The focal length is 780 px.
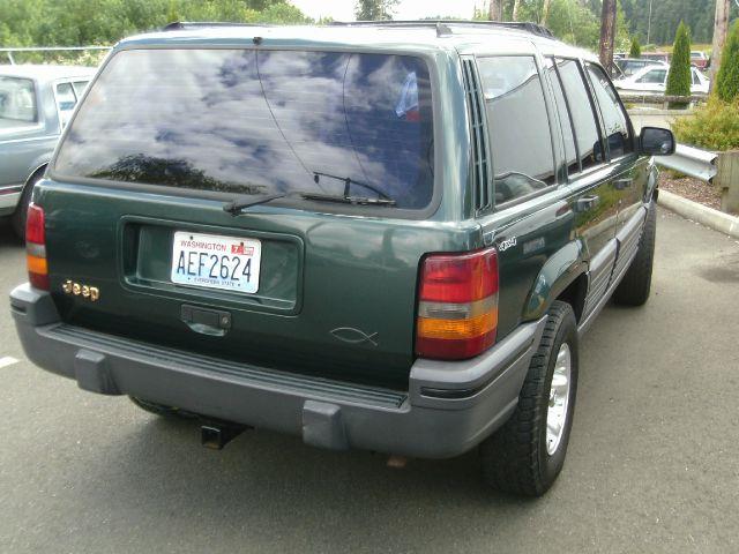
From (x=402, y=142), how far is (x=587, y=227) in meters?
1.44

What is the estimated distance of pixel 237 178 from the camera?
271cm

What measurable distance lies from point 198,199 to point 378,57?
0.79 metres

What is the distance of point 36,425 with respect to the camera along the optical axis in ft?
12.6

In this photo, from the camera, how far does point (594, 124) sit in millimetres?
4176

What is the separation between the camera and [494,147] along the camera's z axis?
2.77m

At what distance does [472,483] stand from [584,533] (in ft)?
1.76

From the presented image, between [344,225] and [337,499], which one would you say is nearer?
[344,225]

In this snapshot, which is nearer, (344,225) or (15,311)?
(344,225)

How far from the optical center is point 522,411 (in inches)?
115

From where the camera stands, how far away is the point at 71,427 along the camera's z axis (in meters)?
3.82

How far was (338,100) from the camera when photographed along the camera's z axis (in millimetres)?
2621

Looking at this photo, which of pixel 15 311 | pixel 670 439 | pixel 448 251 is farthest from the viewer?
pixel 670 439

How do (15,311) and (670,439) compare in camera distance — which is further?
(670,439)

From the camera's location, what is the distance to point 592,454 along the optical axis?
3.60 meters

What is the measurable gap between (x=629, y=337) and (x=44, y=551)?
3832 mm

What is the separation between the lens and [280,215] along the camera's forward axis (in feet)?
8.48

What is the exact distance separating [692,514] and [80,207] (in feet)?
8.76

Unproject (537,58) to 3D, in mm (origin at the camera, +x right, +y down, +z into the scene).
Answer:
(746, -971, 3457)

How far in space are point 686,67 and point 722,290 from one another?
19.7 meters

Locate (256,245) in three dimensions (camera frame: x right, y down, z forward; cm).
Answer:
(-38, -11, 264)

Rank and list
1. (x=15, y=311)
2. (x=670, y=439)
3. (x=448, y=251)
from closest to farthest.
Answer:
(x=448, y=251), (x=15, y=311), (x=670, y=439)

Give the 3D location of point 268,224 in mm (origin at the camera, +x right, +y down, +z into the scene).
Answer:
(-337, -175, 2598)
